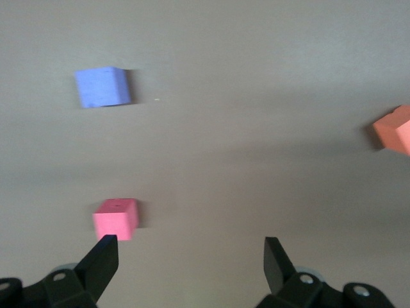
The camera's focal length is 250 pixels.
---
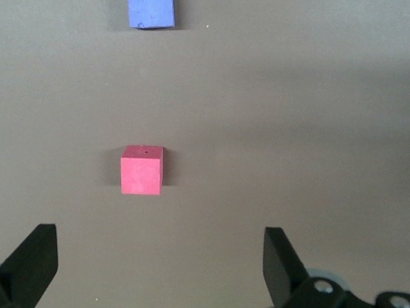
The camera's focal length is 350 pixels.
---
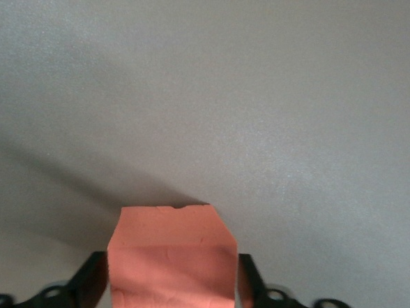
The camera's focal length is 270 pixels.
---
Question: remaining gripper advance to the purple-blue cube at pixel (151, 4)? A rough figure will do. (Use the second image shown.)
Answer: Approx. 33 centimetres

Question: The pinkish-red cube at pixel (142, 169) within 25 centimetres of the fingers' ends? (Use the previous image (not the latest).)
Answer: No

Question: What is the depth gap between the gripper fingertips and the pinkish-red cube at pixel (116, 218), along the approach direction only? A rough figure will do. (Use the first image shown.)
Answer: Approx. 29 centimetres

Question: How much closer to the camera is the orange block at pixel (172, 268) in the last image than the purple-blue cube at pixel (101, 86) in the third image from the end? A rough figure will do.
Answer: 27 centimetres

